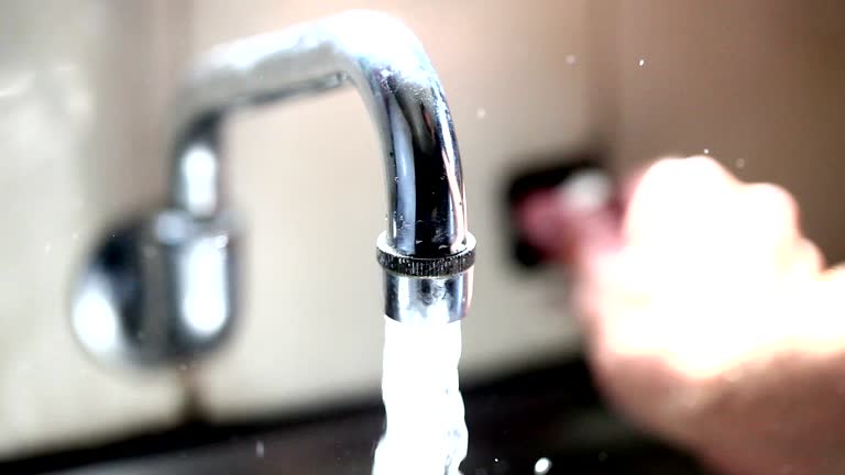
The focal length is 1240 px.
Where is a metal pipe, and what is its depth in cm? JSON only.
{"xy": [399, 128], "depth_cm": 31.3}
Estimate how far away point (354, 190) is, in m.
0.46
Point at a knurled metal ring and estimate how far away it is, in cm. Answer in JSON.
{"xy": [425, 263], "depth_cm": 30.9}
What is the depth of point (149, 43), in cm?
41.7
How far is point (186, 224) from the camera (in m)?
0.43
